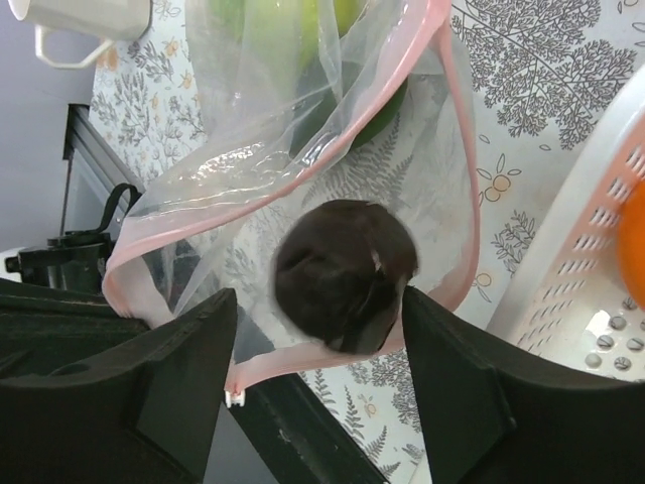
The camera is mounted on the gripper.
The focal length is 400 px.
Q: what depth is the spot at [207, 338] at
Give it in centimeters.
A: 11 cm
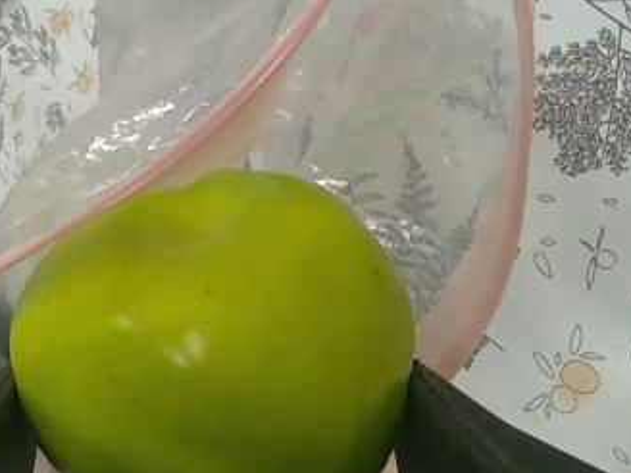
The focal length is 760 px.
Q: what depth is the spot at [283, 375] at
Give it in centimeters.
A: 11 cm
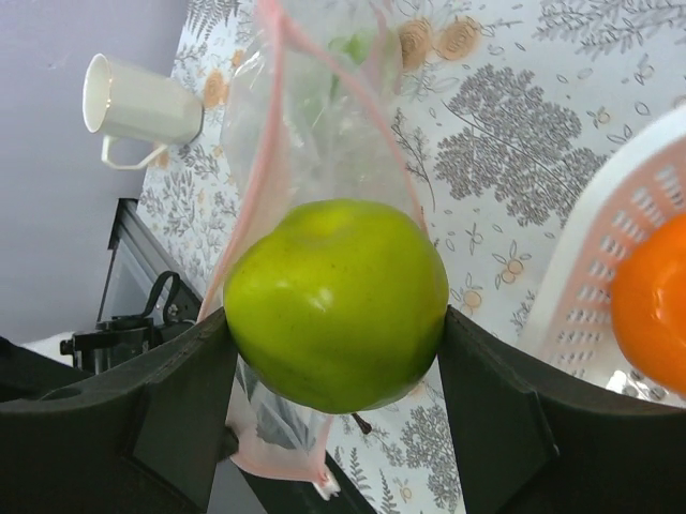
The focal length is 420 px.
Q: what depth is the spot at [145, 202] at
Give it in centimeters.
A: 63 cm
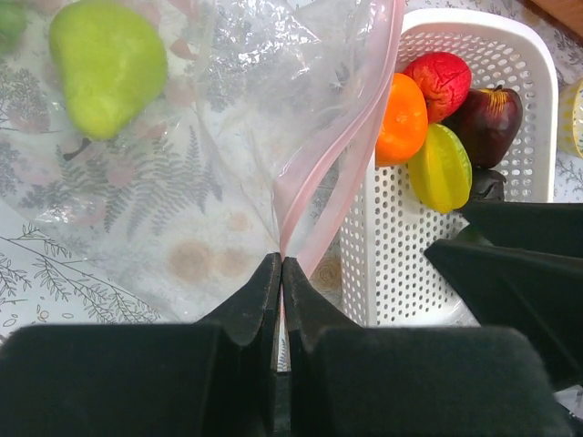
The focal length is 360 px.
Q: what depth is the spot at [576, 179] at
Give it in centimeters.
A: 54 cm
